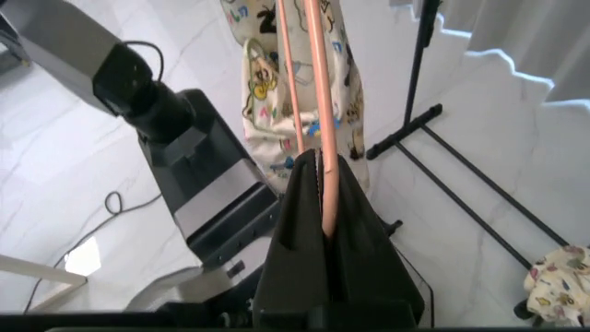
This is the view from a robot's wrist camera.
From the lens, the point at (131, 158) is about 1.512 m away.
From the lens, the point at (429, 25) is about 0.839 m away.
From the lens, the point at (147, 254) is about 1.239 m away.
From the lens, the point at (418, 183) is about 1.178 m away.
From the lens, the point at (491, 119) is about 1.250 m away.
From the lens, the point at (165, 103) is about 0.463 m away.
